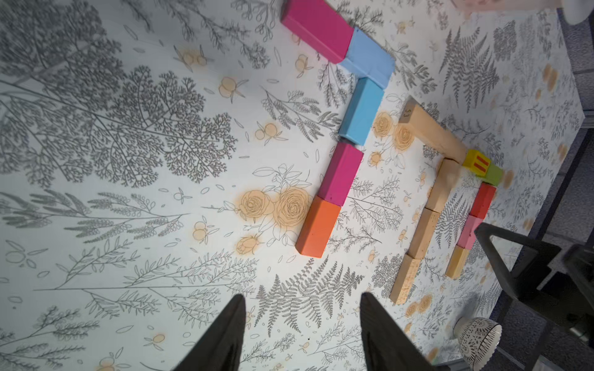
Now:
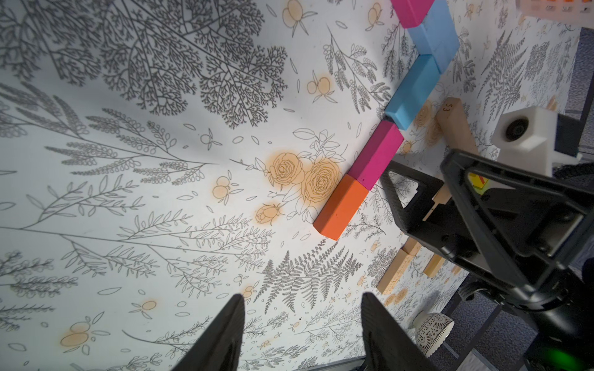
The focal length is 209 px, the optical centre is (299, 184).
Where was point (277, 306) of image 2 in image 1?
[280, 328]
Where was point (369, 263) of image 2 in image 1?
[372, 274]
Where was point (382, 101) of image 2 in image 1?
[334, 126]
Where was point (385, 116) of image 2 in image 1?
[341, 137]
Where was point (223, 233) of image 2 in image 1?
[210, 268]
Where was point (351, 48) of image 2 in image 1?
[287, 95]
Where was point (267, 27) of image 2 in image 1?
[209, 103]
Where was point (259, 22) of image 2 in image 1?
[201, 102]
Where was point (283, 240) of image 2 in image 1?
[269, 265]
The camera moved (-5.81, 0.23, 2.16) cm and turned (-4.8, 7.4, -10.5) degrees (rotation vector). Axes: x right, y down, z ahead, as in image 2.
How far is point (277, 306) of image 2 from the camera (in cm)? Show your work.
In image 1: (280, 328)
Lens distortion: small, but non-square pixels can throw off triangulation
Estimated depth ~ 23.5 cm
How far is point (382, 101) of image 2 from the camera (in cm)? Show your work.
In image 1: (334, 126)
Lens distortion: small
Corrected for the turn = (334, 126) rotated by (4.8, -7.4, 10.5) degrees = (319, 113)
Disparity in x = 319 - 382 = -63 px
Pixels from centre = 319 - 299 = 20 px
Depth = (focal length * move right - pixels from centre * move ahead) / disparity = (209 * (-5.81) - 20 * 2.16) / (-63) = (-1214.29 - 43.2) / (-63) = -1257.49 / (-63) = 20.0 cm
